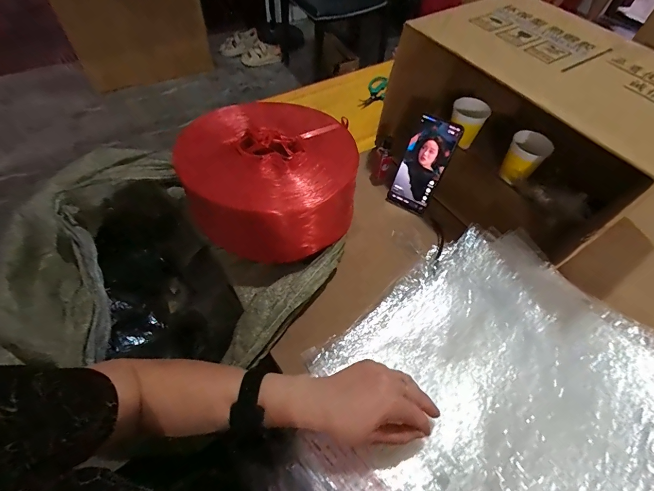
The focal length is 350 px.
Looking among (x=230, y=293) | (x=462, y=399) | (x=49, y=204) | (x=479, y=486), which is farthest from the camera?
(x=230, y=293)

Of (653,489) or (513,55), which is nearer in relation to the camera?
(653,489)

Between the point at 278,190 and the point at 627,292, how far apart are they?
0.58 metres

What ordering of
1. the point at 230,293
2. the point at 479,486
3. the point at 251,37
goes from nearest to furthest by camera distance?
1. the point at 479,486
2. the point at 230,293
3. the point at 251,37

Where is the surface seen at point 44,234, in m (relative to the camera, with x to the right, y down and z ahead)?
(-0.512, -0.021, 0.637)

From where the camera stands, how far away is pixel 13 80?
4.255ft

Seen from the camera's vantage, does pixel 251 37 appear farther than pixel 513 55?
Yes

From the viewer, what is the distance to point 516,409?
441mm

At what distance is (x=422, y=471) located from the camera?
0.39 m

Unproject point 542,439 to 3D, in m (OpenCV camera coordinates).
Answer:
(0.259, 0.233, 0.421)

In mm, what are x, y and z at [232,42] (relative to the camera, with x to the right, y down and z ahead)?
(-508, -1096, 1896)

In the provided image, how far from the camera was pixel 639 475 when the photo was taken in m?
0.40

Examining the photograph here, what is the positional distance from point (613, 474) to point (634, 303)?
0.28 meters

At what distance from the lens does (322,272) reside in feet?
1.72

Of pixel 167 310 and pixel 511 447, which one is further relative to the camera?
pixel 167 310

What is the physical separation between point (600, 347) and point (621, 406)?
0.07 metres

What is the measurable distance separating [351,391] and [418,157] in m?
0.41

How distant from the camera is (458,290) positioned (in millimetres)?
516

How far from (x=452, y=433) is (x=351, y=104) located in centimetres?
72.9

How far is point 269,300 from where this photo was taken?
1.650ft

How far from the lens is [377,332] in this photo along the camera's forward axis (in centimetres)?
47.7

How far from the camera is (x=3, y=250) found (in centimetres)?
58.7

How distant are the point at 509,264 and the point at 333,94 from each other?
591mm
